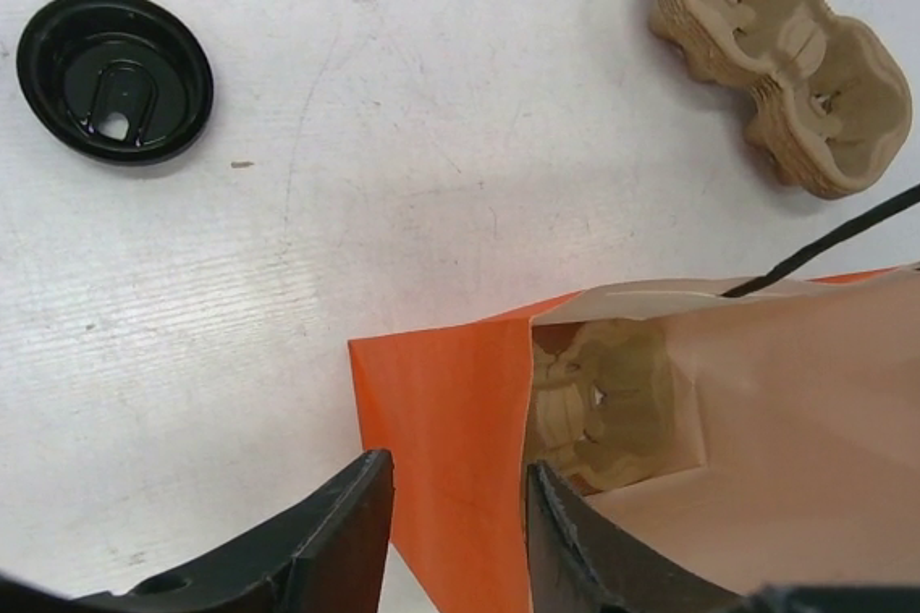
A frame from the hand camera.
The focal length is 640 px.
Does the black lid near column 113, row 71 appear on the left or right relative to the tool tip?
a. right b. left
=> b
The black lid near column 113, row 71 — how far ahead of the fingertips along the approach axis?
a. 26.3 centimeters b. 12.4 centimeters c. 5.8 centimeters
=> a
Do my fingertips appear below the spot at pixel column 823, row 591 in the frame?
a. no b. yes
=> a
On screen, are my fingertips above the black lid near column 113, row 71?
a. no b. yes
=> a
